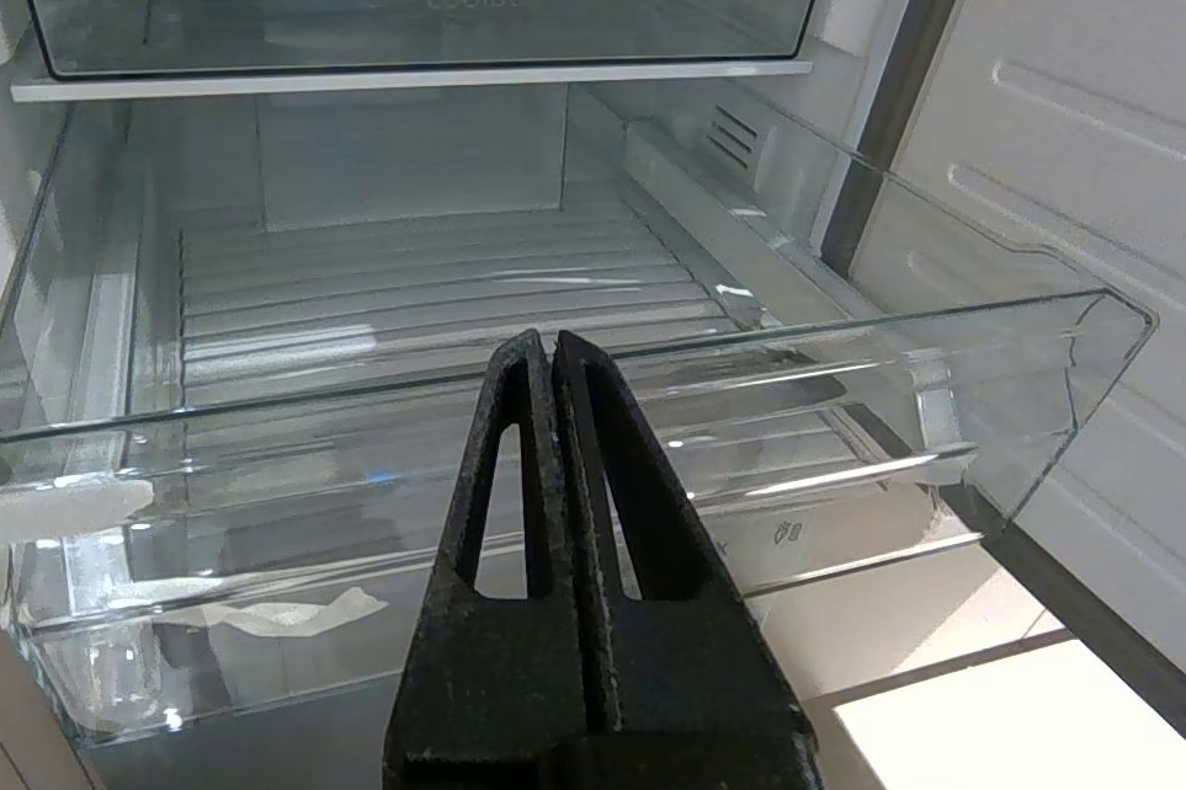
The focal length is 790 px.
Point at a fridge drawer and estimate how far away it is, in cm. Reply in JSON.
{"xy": [164, 6], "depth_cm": 37.8}
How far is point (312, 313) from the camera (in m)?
0.520
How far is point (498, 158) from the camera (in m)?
0.572
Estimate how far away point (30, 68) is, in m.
0.382
